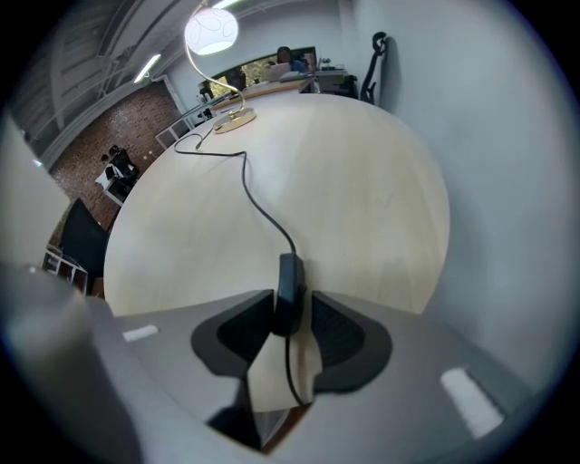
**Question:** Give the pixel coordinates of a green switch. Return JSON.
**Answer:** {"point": null}

**Question:** Can you see the inline switch? Return JSON.
**Answer:** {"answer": true}

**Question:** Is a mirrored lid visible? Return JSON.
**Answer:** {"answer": false}

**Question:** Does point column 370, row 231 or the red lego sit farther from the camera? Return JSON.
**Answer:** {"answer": null}

